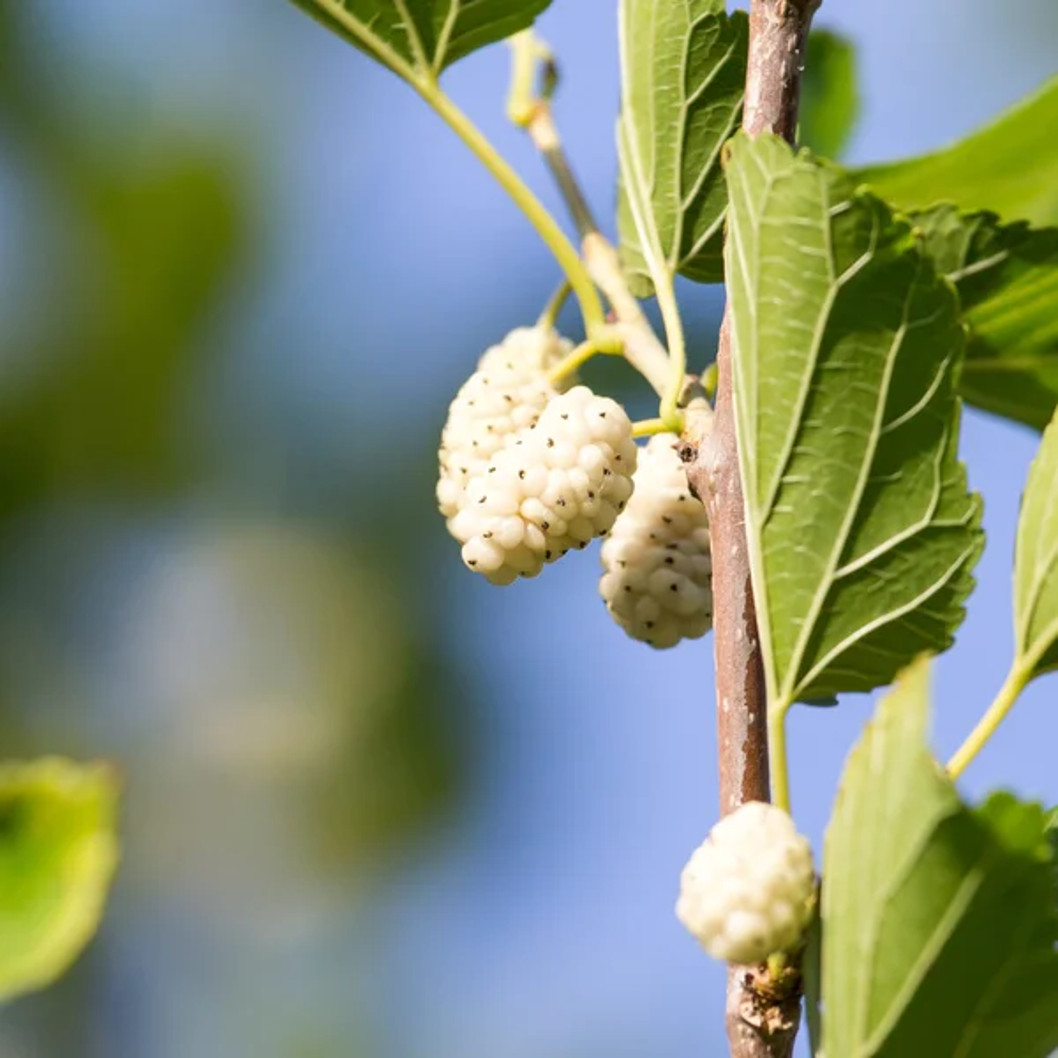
Seen from the camera, of the white mulberry fruit at (660, 554) and the surface at (801, 223) the further one is the white mulberry fruit at (660, 554).
Seen from the camera, of the green leaf at (843, 425) and the thin twig at (579, 210) the further one is the thin twig.
Seen from the camera, of the surface at (859, 261) and the surface at (99, 810) the further one is the surface at (99, 810).
The 3D distance between the surface at (801, 223) and the thin twig at (579, 210) comes to 69mm.
The picture puts the surface at (845, 254) at a depth of 196mm.
As the crow flies, the green leaf at (843, 425) to the surface at (99, 810) is 80mm.
The straight-line distance between the surface at (845, 254) and the white mulberry fruit at (660, 554) is 47mm.
